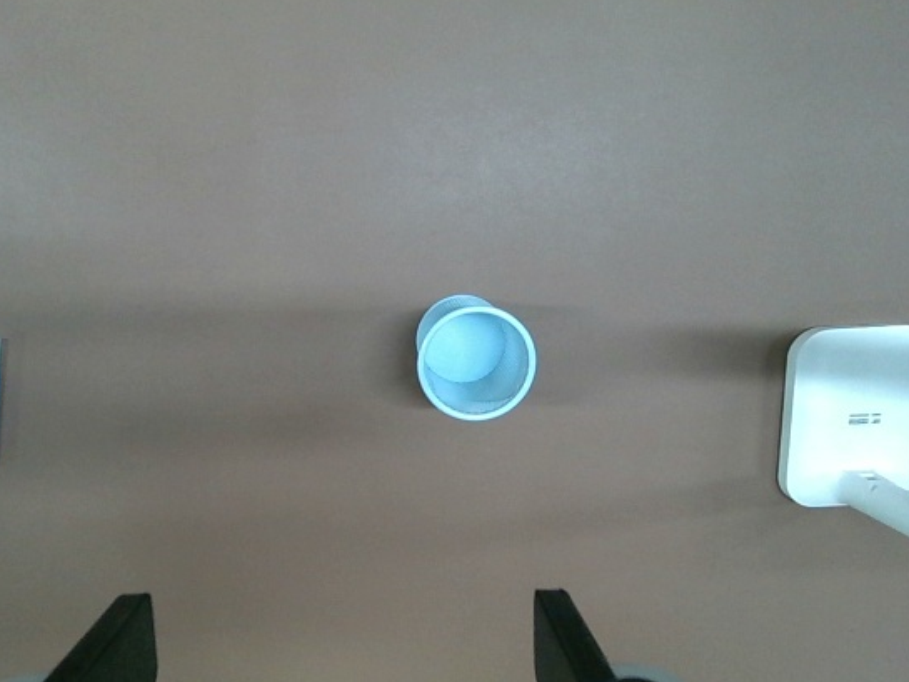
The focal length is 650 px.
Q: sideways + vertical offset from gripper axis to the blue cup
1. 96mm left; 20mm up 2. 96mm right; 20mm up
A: 2
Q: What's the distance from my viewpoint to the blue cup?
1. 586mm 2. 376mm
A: 1
